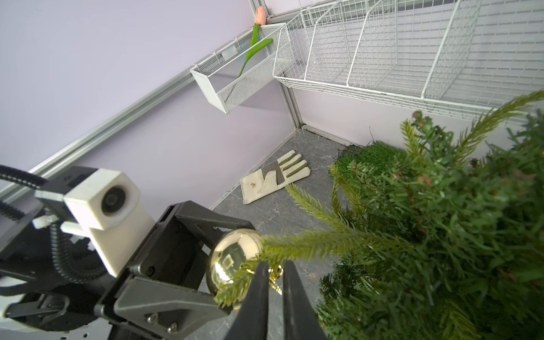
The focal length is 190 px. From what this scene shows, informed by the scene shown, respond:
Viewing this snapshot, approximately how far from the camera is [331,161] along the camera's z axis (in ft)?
2.114

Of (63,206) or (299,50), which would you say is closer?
(63,206)

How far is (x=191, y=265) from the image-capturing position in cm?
19.2

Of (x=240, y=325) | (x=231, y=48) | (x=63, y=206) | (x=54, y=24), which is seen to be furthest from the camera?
(x=231, y=48)

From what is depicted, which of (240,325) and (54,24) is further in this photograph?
(54,24)

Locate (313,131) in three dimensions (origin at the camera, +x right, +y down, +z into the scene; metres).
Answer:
(0.167, -0.131, 0.793)

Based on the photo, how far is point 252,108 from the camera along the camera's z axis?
71.5cm

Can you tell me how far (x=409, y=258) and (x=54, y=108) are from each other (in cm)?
69.7

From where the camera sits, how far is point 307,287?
43.1cm

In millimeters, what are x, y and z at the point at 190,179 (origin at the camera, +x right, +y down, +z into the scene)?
(-290, 47, 665)

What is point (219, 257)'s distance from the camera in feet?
0.481

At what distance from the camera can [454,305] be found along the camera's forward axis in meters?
0.137

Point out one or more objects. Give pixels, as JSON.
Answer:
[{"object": "mirror-silver ornament", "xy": [232, 259]}]

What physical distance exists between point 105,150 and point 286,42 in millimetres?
571

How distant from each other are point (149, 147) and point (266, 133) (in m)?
0.409

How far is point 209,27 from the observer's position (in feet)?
1.817

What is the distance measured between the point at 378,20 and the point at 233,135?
51.2cm

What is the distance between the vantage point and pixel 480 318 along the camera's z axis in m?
0.129
